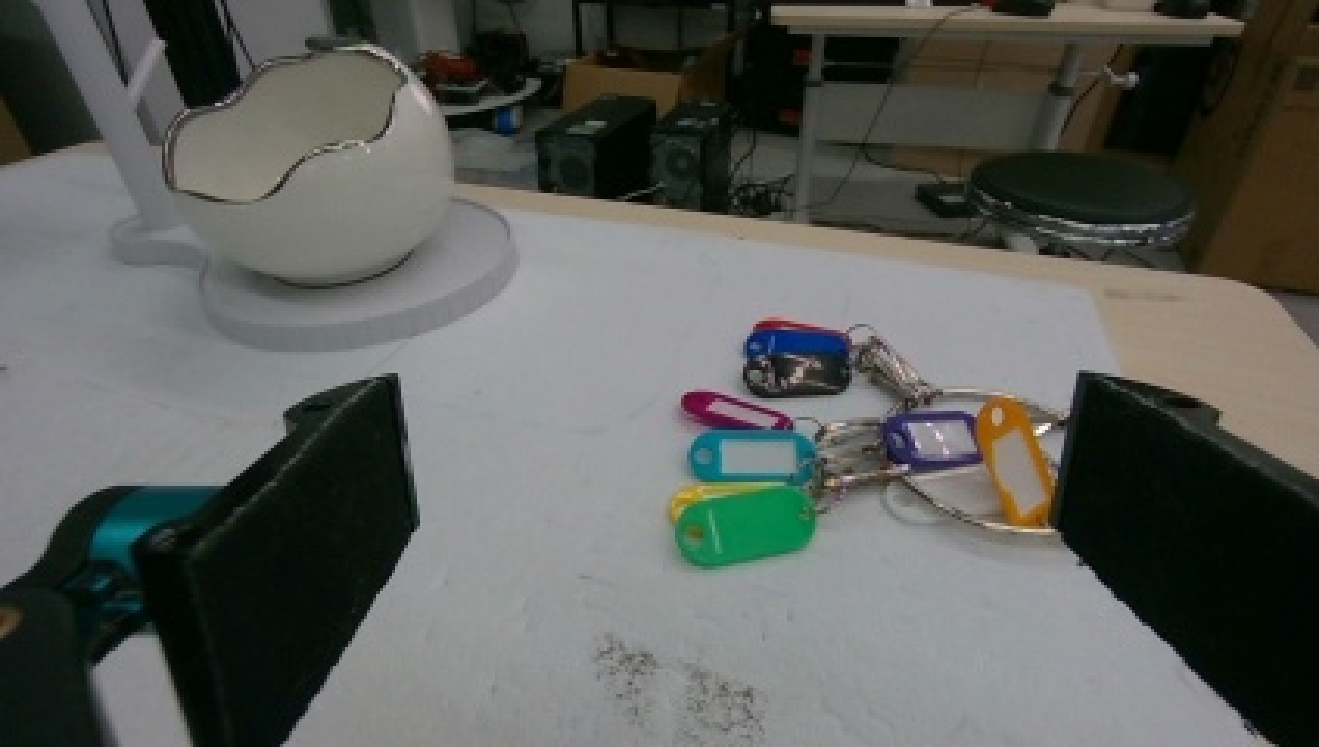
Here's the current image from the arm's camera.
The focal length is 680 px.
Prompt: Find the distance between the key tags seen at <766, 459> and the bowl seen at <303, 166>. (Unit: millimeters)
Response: Approx. 228 mm.

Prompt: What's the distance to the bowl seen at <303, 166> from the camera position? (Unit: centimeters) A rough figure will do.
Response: Approx. 29 cm.

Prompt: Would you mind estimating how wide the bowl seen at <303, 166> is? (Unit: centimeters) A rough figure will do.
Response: Approx. 13 cm.

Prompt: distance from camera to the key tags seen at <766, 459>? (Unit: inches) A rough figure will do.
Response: Approx. 10 in.

